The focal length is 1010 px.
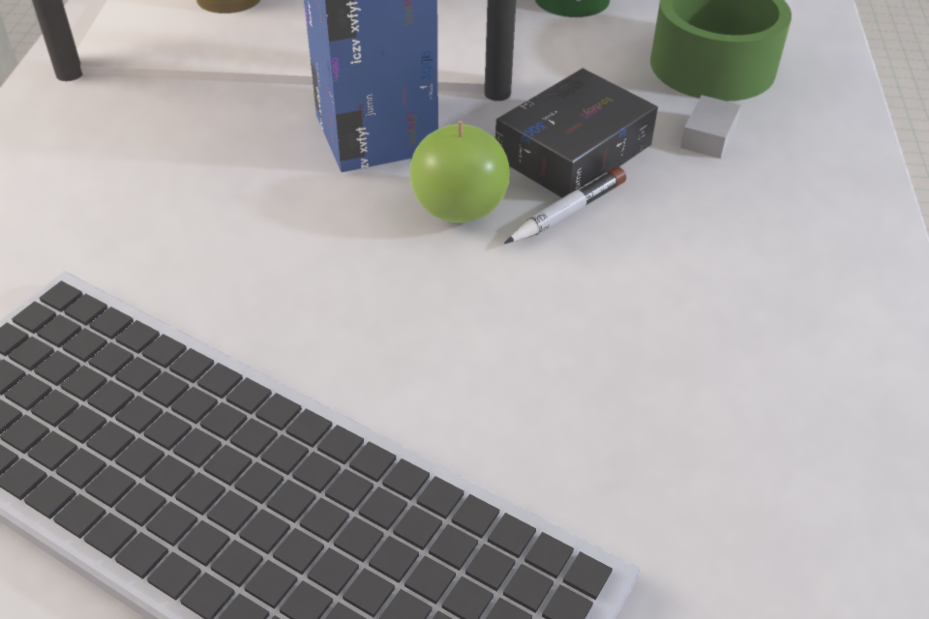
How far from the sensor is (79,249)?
60.6 centimetres

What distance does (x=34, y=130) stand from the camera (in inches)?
27.14

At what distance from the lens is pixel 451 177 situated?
588 mm

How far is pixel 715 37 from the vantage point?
694 mm

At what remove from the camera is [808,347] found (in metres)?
0.558

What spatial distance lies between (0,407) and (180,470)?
0.103 meters

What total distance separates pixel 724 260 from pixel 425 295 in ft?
0.595

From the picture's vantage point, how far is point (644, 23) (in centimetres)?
79.9

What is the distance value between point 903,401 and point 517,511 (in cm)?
22.1

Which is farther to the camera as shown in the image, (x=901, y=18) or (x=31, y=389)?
(x=901, y=18)

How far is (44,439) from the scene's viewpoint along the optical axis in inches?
19.13

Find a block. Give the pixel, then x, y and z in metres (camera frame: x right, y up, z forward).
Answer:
[710, 127], at (0.164, 0.121, 0.673)

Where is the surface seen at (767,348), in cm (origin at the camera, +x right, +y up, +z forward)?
(16.7, -2.2, 55.7)

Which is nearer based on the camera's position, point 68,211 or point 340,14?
point 340,14

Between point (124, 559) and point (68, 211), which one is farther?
point (68, 211)

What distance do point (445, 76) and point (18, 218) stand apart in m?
0.303

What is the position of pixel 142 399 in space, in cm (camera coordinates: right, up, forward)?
(-16.0, -4.5, 50.4)

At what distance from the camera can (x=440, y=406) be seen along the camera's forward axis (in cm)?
52.5
